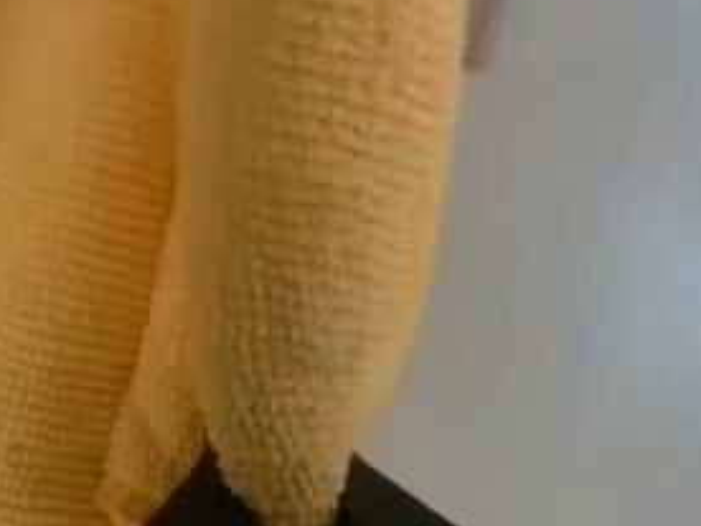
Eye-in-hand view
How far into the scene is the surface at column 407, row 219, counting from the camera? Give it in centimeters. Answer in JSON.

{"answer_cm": 9.0}

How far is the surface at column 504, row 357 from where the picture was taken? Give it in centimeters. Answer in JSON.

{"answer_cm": 14.0}

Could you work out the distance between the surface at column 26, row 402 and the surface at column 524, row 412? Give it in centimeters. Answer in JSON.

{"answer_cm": 8.3}

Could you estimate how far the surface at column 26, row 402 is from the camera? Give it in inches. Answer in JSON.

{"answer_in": 4.0}

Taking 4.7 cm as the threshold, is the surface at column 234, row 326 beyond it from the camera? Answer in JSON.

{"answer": true}

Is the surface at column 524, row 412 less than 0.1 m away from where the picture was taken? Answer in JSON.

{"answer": false}

